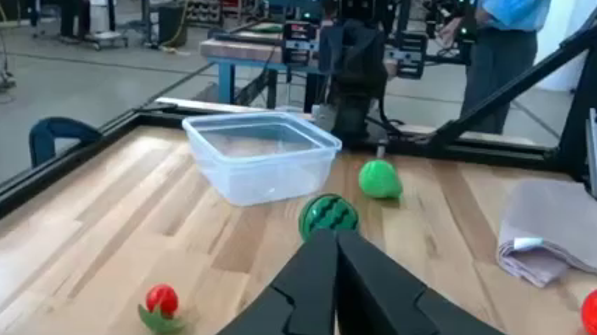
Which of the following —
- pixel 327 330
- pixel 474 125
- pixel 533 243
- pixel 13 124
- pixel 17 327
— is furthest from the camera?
pixel 13 124

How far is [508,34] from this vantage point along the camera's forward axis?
1612 mm

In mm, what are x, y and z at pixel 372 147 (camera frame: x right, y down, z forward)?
(121, -32, 749)

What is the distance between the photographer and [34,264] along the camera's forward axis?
1.341ft

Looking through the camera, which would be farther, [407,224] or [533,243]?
[407,224]

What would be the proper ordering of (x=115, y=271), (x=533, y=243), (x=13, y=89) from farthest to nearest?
(x=13, y=89)
(x=533, y=243)
(x=115, y=271)

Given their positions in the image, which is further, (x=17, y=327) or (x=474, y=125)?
(x=474, y=125)

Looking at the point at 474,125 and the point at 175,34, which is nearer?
the point at 474,125

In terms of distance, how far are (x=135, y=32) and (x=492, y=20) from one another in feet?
15.054

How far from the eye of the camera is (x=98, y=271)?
40.8cm

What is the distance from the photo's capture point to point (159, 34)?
494.7cm

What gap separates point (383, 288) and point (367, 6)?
614 millimetres

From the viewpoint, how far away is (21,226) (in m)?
0.466

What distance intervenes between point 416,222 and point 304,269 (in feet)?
1.597

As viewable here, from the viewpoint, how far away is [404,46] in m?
0.639

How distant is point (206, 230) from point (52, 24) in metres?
5.481

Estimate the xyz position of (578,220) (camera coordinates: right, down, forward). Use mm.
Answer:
(353, 67, 566)

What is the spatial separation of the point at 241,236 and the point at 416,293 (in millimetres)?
424

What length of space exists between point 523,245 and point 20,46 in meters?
6.413

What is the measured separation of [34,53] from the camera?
5.186 metres

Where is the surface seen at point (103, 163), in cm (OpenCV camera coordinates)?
(-27.2, -0.6, 63.1)

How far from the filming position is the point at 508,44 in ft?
5.332

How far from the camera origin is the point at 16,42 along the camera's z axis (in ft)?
18.378
